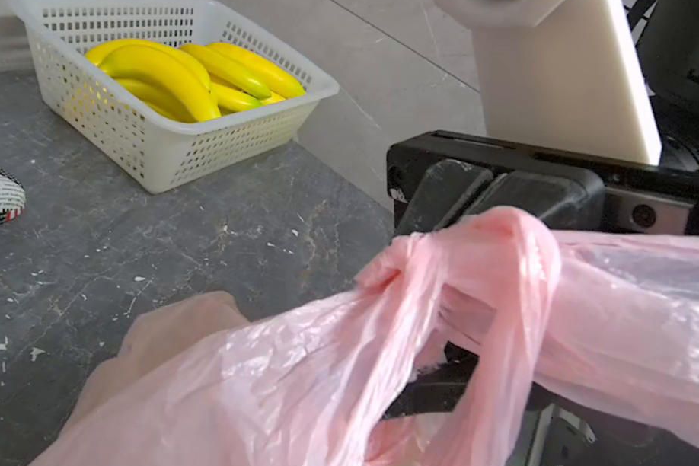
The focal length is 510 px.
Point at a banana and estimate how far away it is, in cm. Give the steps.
Position in the image: (263, 68)
Endpoints: (222, 42), (301, 95)
Span in the image = √((301 − 222)² + (95 − 42)²) = 95 px
Real span ≈ 12.2 cm
Distance from the camera = focal length × real span ÷ span in the image = 510 × 12.2 ÷ 95 = 65.5 cm
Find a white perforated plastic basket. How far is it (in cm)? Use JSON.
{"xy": [166, 151], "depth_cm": 49.8}
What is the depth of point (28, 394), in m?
0.348
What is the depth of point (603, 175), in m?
0.146
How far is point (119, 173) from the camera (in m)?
0.559
